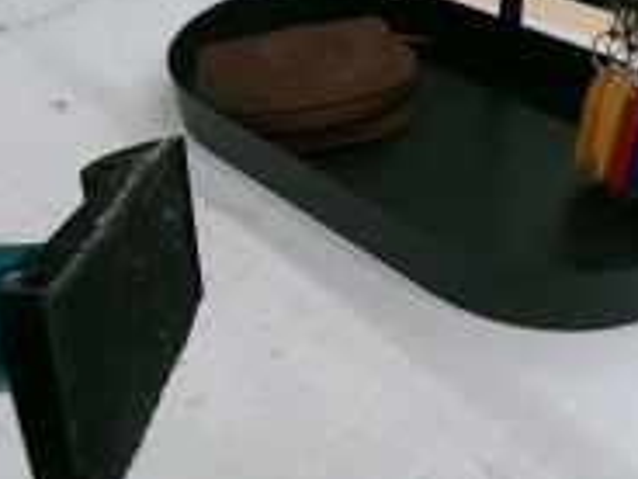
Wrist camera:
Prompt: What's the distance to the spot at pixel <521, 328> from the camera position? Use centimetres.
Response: approximately 26.8 cm

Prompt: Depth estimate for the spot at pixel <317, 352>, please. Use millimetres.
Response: approximately 271 mm

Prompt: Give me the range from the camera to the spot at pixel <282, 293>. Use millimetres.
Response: approximately 295 mm

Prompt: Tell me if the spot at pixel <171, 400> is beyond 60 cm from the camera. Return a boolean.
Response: false

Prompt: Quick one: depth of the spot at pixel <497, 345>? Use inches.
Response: approximately 10.4 in

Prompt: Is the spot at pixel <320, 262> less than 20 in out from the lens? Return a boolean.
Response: true

